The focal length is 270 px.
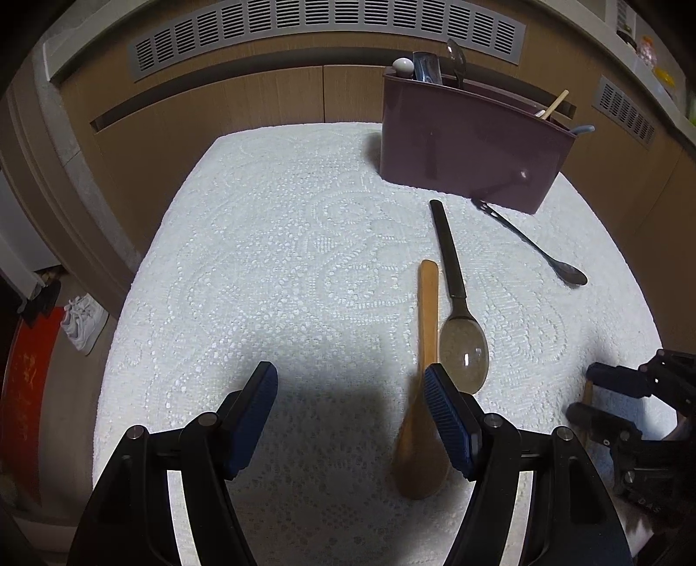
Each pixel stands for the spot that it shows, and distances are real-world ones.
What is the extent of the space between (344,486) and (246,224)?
19.8 centimetres

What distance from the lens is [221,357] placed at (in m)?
0.143

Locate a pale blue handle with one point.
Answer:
(583, 129)

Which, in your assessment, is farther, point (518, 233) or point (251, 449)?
point (518, 233)

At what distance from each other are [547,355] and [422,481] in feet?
0.393

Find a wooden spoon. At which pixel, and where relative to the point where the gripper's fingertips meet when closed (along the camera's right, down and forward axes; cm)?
[429, 314], offset (4.9, -2.2, 2.8)

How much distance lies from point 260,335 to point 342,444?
0.255 ft

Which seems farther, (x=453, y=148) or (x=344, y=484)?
(x=453, y=148)

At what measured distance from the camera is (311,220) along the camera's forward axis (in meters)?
0.207

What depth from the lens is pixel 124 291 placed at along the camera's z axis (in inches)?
18.82

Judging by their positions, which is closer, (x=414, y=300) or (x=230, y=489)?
(x=230, y=489)

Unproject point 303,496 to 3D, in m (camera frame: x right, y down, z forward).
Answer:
(-0.022, 0.100, 0.103)

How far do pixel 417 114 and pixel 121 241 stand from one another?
2.174ft

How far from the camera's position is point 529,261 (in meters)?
0.193

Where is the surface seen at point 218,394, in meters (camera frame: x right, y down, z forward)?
(-0.074, 0.057, 0.131)

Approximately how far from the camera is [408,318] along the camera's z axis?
6.31 inches

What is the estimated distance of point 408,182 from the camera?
0.771 ft

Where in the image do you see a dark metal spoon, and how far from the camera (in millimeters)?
[533, 246], 202 millimeters

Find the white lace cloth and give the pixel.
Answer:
(270,261)

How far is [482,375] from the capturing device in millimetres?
139

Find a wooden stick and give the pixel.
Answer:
(557,103)

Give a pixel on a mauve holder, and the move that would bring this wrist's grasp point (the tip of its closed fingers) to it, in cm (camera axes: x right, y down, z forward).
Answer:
(470, 139), offset (10.3, -16.6, 5.3)

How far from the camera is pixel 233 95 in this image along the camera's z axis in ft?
0.931
